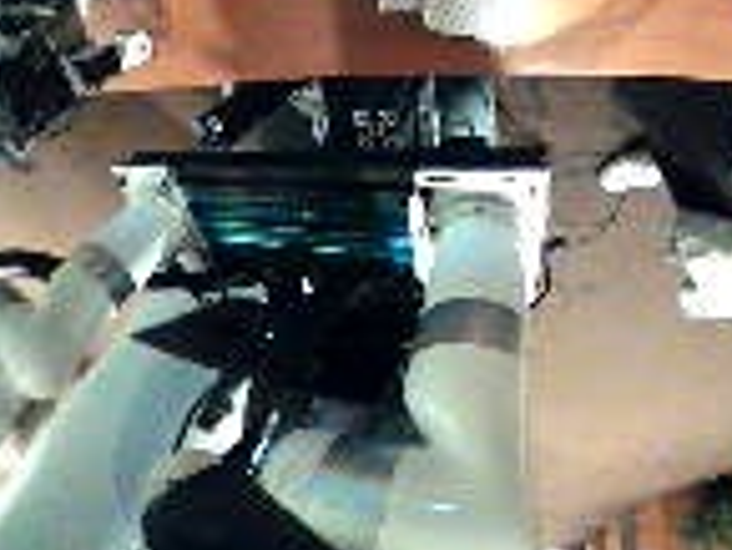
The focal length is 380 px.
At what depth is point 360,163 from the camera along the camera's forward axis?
1.291 feet

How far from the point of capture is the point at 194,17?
10.12 inches

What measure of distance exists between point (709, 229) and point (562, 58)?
1.505 ft

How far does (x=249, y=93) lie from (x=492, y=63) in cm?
42.0

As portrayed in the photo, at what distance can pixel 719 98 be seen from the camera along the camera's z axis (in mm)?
414

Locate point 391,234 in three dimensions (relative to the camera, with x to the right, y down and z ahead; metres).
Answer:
(0.029, -0.045, 0.444)

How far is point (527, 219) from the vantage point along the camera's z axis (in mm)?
365

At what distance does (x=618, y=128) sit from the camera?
856 mm

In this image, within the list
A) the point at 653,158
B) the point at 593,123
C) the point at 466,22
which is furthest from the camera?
the point at 593,123

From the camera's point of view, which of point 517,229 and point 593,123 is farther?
point 593,123

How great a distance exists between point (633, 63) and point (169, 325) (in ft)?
2.106

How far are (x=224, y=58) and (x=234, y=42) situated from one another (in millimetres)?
19

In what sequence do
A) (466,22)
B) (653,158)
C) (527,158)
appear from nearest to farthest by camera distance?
1. (466,22)
2. (527,158)
3. (653,158)

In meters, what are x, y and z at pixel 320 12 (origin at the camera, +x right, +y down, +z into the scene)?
(-0.036, -0.187, 0.230)

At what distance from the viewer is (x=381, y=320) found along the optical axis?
20.38 inches

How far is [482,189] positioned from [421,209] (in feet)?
0.225

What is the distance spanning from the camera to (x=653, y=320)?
1395 millimetres

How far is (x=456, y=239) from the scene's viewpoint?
0.357m

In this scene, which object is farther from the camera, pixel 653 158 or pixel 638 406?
pixel 638 406

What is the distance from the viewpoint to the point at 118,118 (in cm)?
145.5

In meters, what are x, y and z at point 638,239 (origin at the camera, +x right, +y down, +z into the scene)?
(0.908, -0.059, 1.117)

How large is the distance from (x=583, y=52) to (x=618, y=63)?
27 mm
